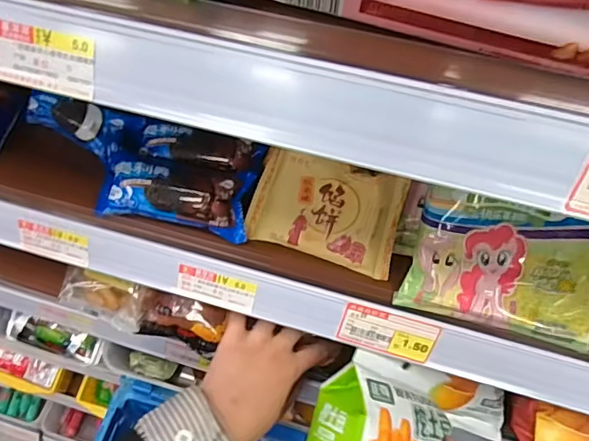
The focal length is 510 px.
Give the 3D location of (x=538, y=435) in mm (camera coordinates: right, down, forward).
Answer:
(211, 191, 480)

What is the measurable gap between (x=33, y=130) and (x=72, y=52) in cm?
24.9

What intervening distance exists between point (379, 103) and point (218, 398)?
269 mm

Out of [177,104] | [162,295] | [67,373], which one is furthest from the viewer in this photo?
[67,373]

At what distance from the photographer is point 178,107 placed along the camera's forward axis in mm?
276

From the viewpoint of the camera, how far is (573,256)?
389 millimetres

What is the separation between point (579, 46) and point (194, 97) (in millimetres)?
175

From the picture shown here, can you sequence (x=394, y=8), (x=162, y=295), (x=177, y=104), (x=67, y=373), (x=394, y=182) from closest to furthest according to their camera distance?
1. (x=394, y=8)
2. (x=177, y=104)
3. (x=394, y=182)
4. (x=162, y=295)
5. (x=67, y=373)

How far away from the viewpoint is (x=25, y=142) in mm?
446

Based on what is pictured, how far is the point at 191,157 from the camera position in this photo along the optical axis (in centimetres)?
40.5

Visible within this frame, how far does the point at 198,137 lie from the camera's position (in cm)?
40.9

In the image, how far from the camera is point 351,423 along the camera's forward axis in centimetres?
38.1

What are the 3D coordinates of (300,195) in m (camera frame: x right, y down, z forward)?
(0.002, -0.019, 0.399)

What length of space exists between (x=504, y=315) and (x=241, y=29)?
268 mm

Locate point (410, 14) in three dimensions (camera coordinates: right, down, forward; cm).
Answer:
(4.8, -8.9, 23.3)

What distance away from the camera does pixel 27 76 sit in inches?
9.85

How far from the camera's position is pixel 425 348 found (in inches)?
15.84

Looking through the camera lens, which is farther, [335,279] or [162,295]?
[162,295]

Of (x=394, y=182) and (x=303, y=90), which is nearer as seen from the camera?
(x=303, y=90)

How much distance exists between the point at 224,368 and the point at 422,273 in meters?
0.180

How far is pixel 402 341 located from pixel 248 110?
0.221m

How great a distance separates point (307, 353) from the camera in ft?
1.535

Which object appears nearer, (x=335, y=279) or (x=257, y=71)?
(x=257, y=71)
